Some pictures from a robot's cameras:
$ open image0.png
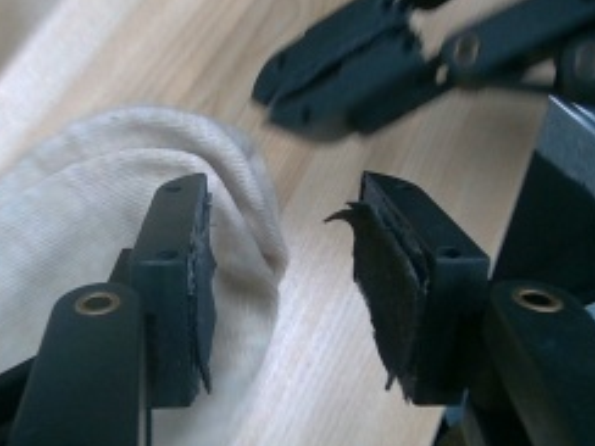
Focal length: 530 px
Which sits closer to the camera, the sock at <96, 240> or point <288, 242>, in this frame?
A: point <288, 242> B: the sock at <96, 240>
B
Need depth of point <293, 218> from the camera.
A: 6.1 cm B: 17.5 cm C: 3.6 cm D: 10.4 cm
B
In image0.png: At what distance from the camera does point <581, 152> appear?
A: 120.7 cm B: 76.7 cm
A
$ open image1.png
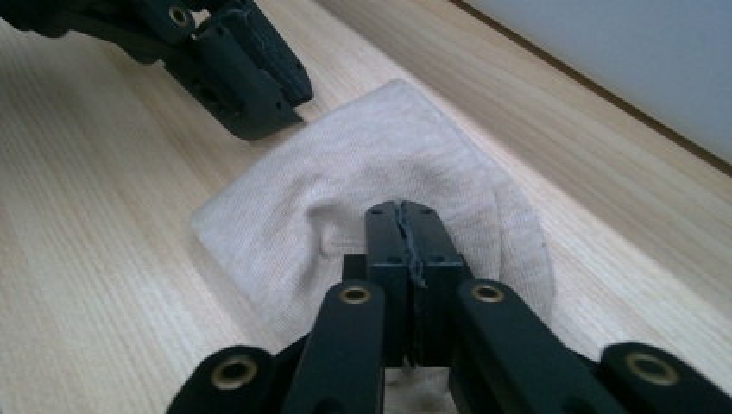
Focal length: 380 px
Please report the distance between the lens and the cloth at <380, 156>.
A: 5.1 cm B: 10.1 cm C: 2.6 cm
B
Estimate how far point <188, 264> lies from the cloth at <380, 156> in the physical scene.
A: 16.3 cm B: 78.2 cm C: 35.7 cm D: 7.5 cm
D
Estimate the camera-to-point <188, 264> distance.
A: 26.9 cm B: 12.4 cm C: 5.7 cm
B
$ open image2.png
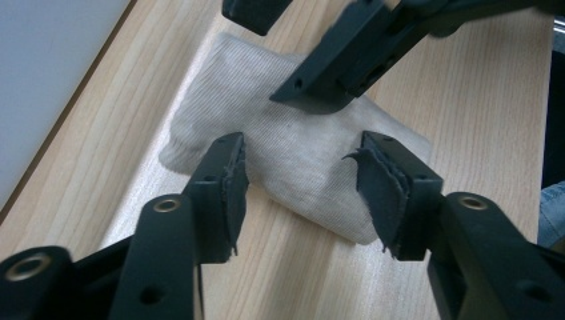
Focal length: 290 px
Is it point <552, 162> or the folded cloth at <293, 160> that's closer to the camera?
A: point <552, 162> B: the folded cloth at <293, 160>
B
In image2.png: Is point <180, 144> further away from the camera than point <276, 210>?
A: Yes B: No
B
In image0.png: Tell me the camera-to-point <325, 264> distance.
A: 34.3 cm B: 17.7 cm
B
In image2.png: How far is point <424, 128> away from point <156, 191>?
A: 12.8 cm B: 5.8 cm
A
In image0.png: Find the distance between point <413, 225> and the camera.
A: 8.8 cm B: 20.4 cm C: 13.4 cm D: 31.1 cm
A
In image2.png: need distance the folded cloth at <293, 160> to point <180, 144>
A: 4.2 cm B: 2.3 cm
A
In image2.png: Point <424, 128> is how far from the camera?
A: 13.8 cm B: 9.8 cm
A
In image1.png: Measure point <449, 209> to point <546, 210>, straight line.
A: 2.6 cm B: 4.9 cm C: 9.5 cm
B
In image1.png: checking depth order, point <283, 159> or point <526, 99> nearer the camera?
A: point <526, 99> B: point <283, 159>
B
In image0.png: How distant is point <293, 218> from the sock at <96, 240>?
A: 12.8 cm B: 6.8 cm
B
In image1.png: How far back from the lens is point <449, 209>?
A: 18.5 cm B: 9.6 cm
B
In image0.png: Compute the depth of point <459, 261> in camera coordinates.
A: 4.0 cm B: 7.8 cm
B
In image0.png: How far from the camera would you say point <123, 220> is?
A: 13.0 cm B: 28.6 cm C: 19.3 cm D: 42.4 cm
A
